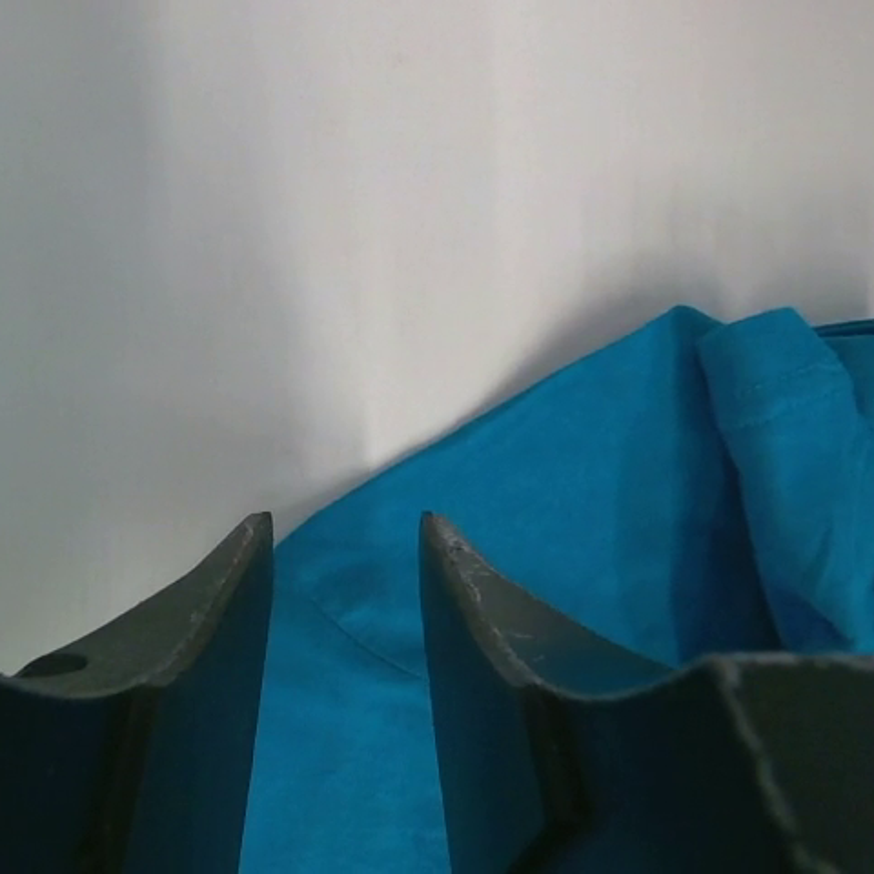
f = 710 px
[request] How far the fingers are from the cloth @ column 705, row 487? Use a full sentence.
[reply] Distance from the claw tips to the cloth is estimated at 0.094m.
